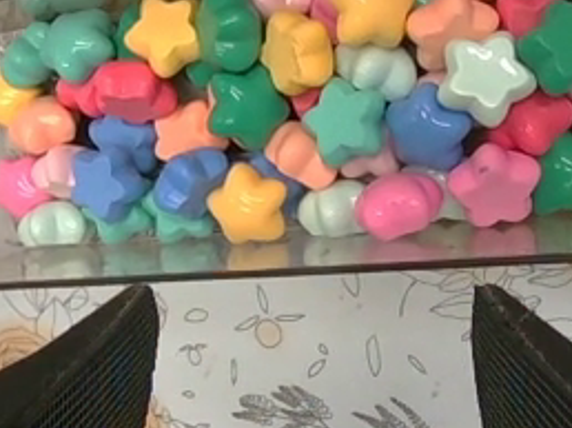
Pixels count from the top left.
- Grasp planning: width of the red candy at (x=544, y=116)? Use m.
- 0.019 m
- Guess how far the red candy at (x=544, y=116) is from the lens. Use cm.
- 22.3 cm
